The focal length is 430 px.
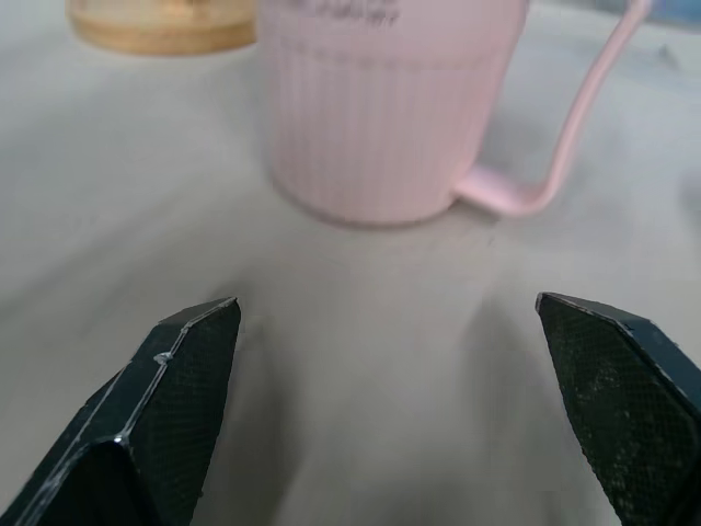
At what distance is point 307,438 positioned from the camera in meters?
0.091

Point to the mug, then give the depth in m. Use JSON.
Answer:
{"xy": [385, 114], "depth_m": 0.114}

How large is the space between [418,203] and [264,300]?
0.189 ft

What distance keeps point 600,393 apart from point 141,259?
4.63 inches

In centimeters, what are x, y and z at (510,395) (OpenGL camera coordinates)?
(3.8, -3.0, -9.7)

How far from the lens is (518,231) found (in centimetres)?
13.6

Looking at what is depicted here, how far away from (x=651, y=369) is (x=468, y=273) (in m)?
0.062

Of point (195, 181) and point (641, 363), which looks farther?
point (195, 181)

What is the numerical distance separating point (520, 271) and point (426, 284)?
0.029 meters

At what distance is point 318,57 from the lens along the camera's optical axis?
0.108 metres

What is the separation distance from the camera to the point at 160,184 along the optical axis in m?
0.149

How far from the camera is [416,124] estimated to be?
117 millimetres

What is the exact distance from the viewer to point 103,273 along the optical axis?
12.1cm

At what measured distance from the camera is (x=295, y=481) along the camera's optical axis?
0.085 m

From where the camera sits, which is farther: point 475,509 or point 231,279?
point 231,279

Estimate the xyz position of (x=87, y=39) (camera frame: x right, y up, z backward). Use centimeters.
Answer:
(-14.2, 12.3, -23.6)

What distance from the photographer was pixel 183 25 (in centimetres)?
22.3

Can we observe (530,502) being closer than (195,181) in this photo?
Yes
